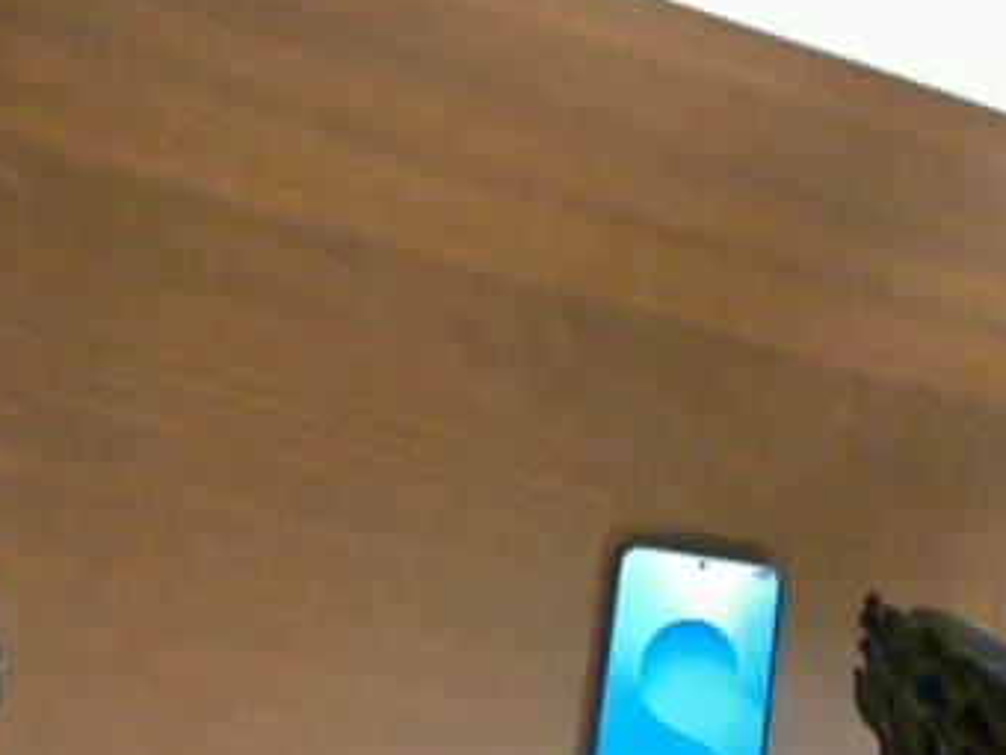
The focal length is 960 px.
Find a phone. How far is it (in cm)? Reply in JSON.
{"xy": [684, 688], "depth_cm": 40.6}
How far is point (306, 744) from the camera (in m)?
0.381
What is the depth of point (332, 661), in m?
0.388
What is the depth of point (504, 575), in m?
0.406
